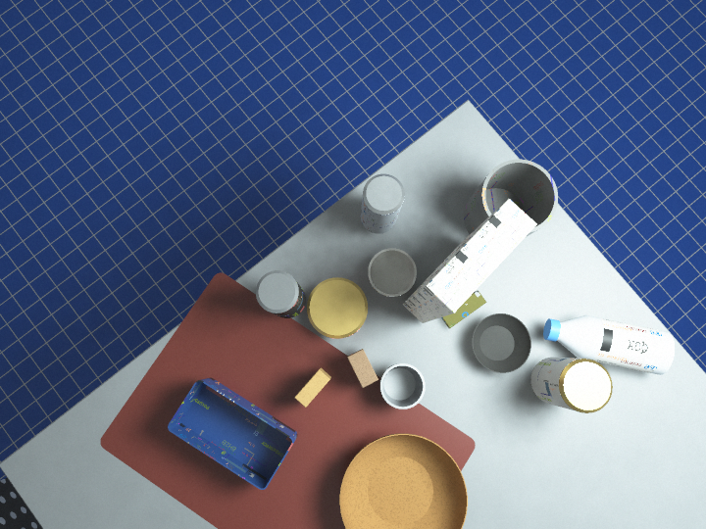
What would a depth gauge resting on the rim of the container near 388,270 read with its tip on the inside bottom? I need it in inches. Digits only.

1

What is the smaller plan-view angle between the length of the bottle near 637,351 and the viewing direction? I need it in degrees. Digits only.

82

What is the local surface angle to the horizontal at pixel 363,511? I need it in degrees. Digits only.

32

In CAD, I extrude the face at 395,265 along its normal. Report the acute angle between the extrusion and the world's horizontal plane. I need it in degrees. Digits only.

90

